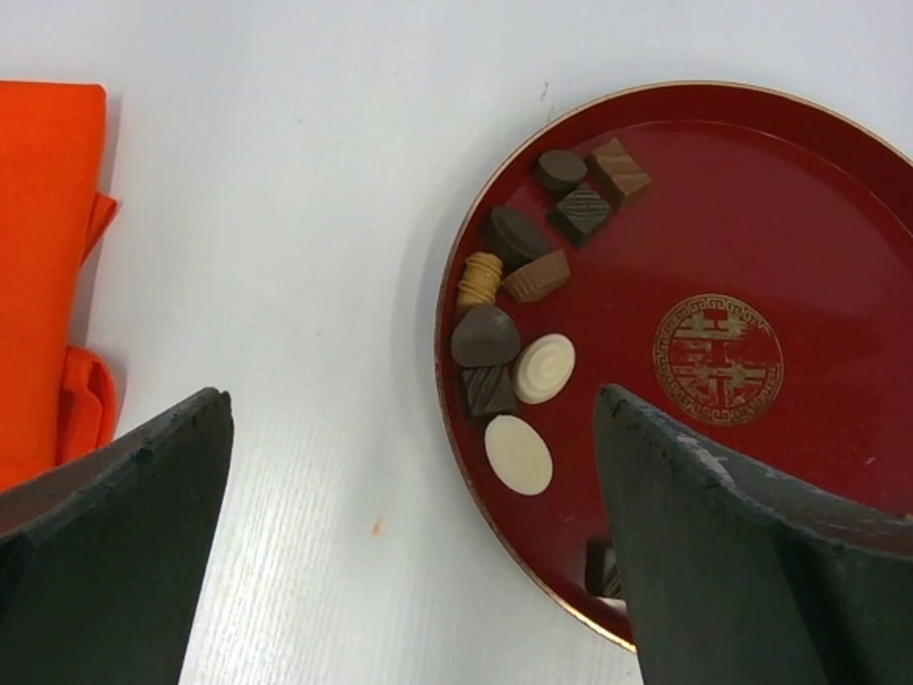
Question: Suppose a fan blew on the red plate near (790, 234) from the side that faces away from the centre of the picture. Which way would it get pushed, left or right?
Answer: Left

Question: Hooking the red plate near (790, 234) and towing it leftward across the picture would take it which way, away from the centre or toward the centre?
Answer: Toward the centre

